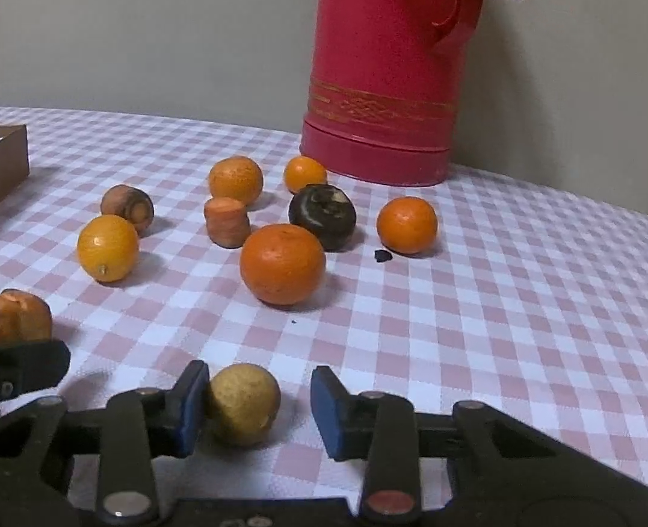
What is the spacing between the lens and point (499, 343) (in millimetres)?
219

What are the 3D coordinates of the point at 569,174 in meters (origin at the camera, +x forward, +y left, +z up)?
(0.505, -0.318, 0.111)

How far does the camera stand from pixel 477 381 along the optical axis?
0.631ft

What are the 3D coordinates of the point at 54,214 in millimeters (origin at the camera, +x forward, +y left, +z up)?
(264, 182, 34)

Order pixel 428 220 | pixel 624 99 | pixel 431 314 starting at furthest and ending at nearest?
pixel 624 99 → pixel 428 220 → pixel 431 314

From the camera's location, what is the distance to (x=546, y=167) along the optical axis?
507 mm

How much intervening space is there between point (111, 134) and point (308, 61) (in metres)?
0.244

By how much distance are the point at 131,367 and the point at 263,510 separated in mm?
131

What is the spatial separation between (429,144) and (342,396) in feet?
1.073

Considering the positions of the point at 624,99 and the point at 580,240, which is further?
the point at 624,99

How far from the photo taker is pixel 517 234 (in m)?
0.346

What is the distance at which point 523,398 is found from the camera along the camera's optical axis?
185mm

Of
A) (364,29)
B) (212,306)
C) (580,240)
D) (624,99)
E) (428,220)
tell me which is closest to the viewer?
(212,306)

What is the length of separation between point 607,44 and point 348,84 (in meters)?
0.354

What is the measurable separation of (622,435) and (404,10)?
330 mm

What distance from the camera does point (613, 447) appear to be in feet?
0.531

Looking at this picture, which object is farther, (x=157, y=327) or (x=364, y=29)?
(x=364, y=29)

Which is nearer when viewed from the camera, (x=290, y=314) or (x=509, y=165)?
(x=290, y=314)

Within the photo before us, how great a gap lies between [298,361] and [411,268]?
11.2 cm

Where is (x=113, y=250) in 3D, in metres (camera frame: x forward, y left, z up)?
(0.201, 0.102, 0.006)

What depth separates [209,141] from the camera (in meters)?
0.436

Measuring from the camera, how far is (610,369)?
21.0 centimetres

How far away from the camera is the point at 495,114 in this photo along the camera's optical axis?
49.0cm
